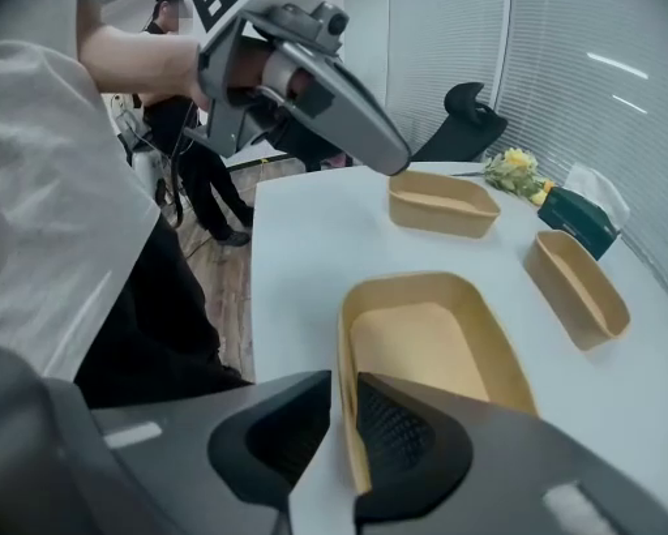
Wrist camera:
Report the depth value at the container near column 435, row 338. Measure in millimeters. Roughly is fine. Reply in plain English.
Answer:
The range from the camera to the container near column 435, row 338 is 149 millimeters.
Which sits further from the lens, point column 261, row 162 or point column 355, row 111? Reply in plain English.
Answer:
Given point column 355, row 111 and point column 261, row 162, the farther one from the lens is point column 261, row 162.
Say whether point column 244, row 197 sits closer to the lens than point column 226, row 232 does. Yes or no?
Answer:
no
